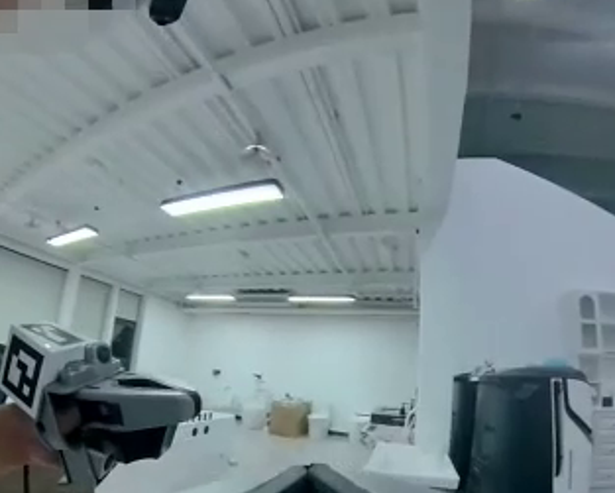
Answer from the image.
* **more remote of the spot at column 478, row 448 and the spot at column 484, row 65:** The spot at column 484, row 65.
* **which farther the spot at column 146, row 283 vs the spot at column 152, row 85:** The spot at column 146, row 283.
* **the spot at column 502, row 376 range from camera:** 1.46 m.
